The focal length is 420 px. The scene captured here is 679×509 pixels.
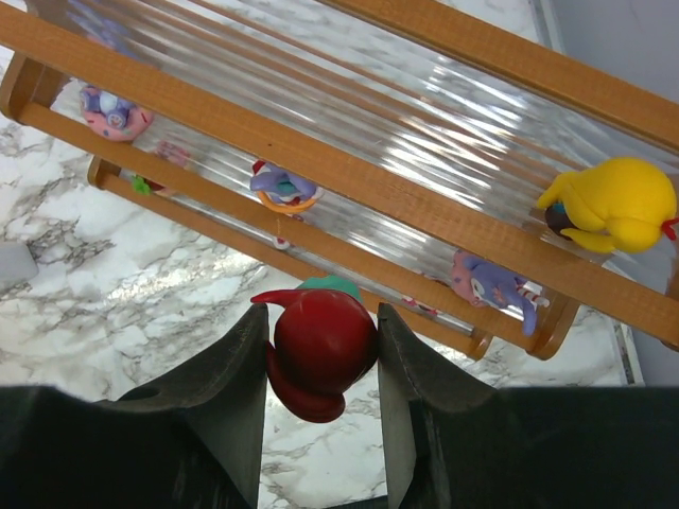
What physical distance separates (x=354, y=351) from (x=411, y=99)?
0.148 m

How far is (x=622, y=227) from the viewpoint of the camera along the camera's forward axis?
150 millimetres

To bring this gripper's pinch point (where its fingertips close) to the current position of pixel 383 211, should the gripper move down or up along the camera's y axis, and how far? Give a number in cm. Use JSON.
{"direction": "up", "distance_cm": 4.2}

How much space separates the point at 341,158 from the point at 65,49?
0.496 feet

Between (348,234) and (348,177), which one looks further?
(348,234)

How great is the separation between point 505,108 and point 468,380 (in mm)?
173

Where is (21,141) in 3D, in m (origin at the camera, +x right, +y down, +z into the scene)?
(-0.402, -0.144, 0.515)

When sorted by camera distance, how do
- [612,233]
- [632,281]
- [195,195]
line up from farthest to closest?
[195,195] > [632,281] > [612,233]

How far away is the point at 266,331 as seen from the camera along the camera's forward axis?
123 mm

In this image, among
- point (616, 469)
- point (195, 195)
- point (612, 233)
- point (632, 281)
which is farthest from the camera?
point (195, 195)

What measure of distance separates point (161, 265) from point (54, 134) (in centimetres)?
19.9

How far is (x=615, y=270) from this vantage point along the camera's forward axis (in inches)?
8.18

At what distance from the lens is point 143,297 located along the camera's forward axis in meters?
0.513

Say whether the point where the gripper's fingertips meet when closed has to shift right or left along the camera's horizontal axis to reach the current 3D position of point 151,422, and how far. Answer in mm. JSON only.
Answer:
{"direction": "left", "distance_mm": 16}

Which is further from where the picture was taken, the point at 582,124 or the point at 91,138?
the point at 91,138

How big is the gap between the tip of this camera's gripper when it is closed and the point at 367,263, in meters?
0.193

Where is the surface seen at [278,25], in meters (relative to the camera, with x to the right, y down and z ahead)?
(-0.033, -0.118, 0.211)

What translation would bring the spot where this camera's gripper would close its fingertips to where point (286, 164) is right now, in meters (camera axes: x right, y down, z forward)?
(-0.021, -0.065, 0.056)

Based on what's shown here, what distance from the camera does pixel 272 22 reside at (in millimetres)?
211

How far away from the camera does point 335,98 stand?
21.6cm

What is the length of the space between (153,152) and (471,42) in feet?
0.890

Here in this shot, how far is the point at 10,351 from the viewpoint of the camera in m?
0.524

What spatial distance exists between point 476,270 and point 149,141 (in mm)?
287

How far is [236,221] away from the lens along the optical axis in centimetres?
50.2

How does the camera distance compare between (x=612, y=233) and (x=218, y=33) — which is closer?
(x=612, y=233)

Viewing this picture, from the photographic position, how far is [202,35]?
215mm

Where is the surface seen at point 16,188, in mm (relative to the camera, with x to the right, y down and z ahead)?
(-410, -86, 517)
